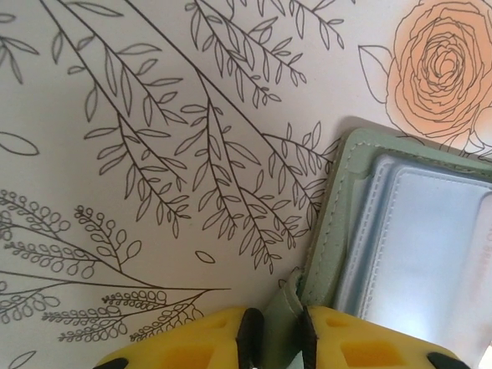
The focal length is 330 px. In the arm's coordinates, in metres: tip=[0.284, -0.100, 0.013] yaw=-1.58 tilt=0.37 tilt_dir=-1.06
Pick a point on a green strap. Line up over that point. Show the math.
Green strap: pixel (284, 330)
Spot straight below the gripper: (276, 320)
Offset right in the picture: about 0.001 m
Offset up in the picture: about 0.000 m
Picture right, in the arm's axes = (cos(yaw), sin(yaw)) = (cos(-1.58), sin(-1.58)) = (-0.009, -1.000)
Picture up, in the arm's axes = (-sin(yaw), cos(yaw)) = (1.000, -0.009)
Move = offset right * picture right + offset up * picture up = 0.001 * (-0.009, -1.000) + 0.000 * (1.000, -0.009) = (0.000, -0.001) m
Goal = tip + move = (0.284, -0.100) + (0.000, -0.001) = (0.284, -0.101) m
Length of the move = sqrt(0.000^2 + (-0.001)^2) = 0.001 m
Lined up before the move (within 0.02 m)? 0.001 < 0.02, so yes
